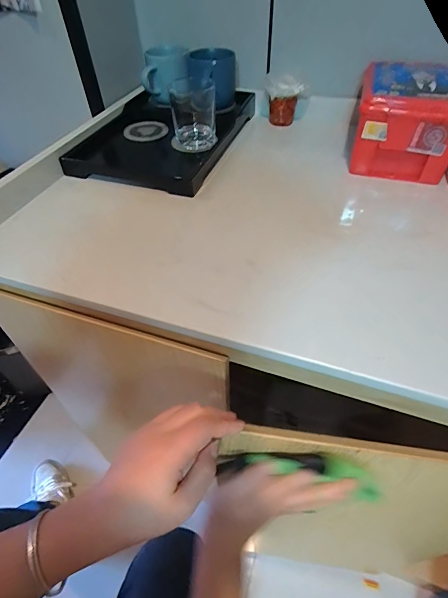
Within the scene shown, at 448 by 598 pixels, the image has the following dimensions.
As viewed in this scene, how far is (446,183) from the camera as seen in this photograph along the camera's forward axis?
1.670 feet

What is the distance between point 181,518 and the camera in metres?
0.267

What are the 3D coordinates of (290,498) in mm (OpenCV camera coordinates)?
(64, 193, 333)

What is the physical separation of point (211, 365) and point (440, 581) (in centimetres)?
79.4

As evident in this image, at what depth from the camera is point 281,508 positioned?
1.105 ft

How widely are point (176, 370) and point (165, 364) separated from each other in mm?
15

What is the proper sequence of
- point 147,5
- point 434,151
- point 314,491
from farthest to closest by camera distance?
point 147,5
point 434,151
point 314,491

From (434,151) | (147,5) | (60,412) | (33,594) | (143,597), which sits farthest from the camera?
(60,412)

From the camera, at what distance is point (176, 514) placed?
0.265 meters

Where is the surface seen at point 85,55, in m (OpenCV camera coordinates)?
(-0.253, -0.445, 0.642)

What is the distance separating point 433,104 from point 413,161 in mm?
71

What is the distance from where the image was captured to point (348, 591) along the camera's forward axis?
0.780 meters

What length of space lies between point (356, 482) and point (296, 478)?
5.9 cm

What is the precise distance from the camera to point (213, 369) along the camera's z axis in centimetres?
36.9

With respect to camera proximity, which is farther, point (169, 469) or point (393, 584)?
point (393, 584)

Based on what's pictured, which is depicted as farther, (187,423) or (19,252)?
(19,252)

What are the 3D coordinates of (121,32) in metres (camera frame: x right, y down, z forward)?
(-0.214, -0.550, 0.728)

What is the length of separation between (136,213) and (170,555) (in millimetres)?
467

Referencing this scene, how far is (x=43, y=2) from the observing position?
0.672m

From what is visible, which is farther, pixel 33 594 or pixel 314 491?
pixel 314 491

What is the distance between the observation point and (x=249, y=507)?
0.332 metres

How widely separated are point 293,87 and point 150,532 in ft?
2.270

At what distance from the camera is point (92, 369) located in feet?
2.155
